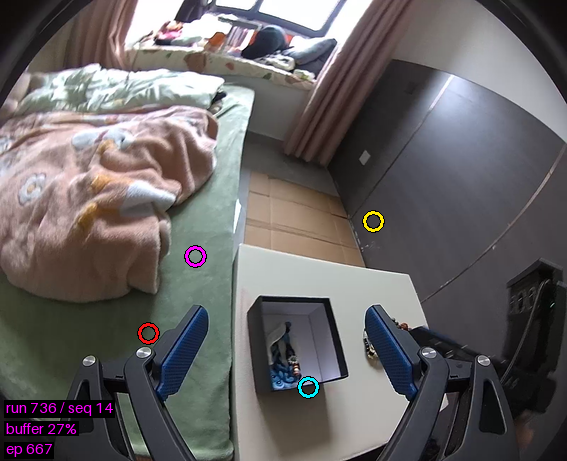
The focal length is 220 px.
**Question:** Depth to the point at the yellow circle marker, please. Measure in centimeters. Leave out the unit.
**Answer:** 119.4

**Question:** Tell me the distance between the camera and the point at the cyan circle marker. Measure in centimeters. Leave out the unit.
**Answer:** 25.7

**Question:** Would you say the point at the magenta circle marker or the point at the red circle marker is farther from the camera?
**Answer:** point at the magenta circle marker

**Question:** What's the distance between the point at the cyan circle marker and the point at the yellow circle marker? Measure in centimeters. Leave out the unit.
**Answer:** 110.5

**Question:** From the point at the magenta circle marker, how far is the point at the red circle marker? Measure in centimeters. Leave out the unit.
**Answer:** 14.3

